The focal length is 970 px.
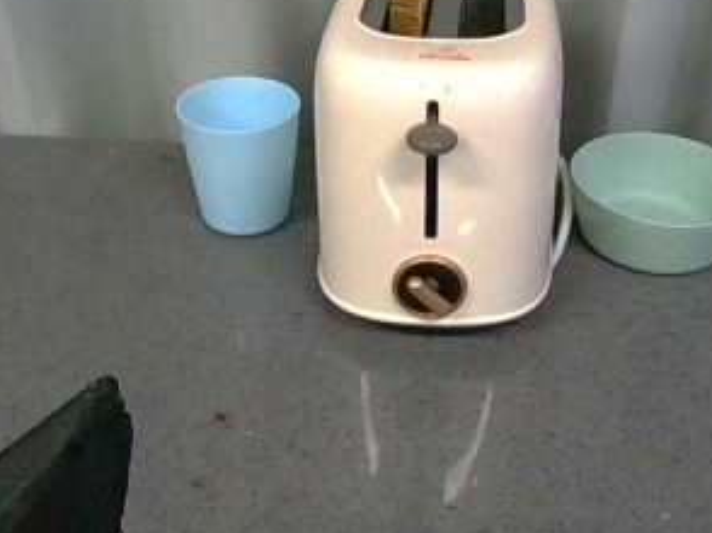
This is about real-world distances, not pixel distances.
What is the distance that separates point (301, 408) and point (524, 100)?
19.4 cm

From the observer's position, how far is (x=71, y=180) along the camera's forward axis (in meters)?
0.709

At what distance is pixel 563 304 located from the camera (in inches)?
22.55

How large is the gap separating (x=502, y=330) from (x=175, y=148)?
0.319m

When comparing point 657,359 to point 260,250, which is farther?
point 260,250

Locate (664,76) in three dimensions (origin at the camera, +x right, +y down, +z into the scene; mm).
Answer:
(223, -137, 677)

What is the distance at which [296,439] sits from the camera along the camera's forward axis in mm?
490

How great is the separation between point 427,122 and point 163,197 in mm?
279

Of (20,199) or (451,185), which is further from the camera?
(20,199)

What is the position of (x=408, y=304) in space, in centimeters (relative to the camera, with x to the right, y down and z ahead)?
(2.9, 2.0, 52.6)

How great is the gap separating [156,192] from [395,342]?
23.7cm

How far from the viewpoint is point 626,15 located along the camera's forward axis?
2.103 ft

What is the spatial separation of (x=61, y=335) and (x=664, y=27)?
44.1 centimetres

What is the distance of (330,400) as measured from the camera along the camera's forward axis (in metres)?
0.513

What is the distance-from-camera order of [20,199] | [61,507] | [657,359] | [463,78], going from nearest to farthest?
[61,507] < [463,78] < [657,359] < [20,199]

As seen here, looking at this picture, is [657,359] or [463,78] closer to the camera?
[463,78]

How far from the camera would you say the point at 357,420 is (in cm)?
50.0

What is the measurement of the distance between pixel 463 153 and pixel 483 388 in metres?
0.129

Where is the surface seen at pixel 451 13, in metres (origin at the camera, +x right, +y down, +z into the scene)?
(0.054, -0.143, 0.538)

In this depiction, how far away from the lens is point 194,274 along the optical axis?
0.609m

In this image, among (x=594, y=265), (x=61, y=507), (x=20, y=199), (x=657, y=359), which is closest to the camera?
(x=61, y=507)

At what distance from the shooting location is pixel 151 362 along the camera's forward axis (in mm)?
541

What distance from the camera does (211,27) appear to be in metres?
0.679
